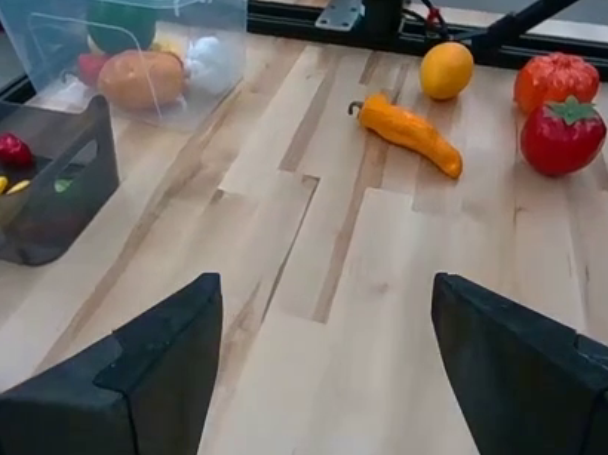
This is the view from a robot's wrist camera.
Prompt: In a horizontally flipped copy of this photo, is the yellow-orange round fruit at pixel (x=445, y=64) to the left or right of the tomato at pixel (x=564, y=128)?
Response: Right

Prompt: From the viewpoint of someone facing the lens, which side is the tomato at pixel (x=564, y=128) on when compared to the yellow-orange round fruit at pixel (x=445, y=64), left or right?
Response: Left

